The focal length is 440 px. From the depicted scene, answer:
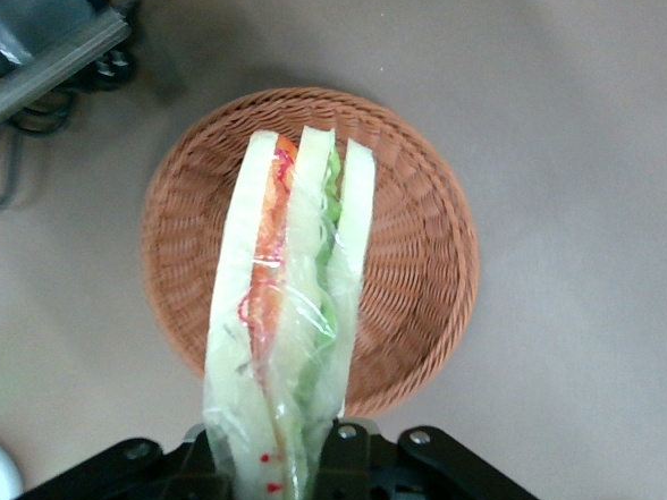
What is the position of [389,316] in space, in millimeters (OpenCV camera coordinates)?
(53, 63, 411)

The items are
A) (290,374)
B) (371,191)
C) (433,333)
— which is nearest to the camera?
(290,374)

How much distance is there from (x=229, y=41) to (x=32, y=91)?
161mm

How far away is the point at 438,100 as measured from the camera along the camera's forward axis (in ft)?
1.23

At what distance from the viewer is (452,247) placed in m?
0.35

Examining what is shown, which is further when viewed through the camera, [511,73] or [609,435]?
[609,435]

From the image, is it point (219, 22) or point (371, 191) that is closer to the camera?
point (371, 191)

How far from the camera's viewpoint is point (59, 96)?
0.42m

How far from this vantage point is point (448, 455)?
10.4 cm

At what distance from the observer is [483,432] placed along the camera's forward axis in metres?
0.43

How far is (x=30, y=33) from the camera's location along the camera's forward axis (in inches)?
14.06

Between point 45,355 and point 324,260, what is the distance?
0.50 metres

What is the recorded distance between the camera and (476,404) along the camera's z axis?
0.43 meters

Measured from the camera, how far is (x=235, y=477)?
0.10m

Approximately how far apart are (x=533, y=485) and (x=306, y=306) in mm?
443

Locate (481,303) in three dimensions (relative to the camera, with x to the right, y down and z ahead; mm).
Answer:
(139, 50, 407)

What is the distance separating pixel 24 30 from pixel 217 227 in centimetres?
21.5

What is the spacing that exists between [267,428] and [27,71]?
1.181 feet

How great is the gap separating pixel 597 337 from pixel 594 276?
0.194 feet

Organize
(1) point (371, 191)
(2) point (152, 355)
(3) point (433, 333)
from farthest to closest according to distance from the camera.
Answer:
1. (2) point (152, 355)
2. (3) point (433, 333)
3. (1) point (371, 191)

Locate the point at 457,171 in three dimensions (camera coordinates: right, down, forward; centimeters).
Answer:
(11.0, -6.9, 38.6)

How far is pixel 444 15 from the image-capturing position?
14.24 inches
